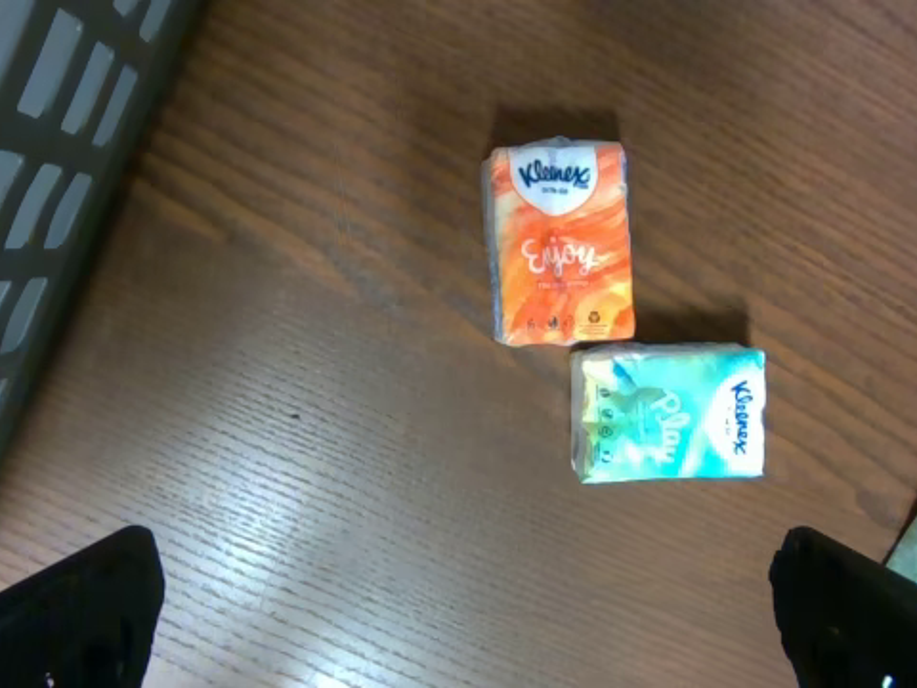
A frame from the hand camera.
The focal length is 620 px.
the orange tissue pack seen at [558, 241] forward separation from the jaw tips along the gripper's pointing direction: 15.4 centimetres
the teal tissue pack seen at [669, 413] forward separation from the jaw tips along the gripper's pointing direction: 13.2 centimetres
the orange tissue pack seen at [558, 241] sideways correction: right by 3.7 centimetres
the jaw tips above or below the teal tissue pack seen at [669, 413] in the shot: below
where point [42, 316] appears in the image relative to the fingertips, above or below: above
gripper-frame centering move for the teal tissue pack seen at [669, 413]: right by 8.1 centimetres; down by 5.6 centimetres
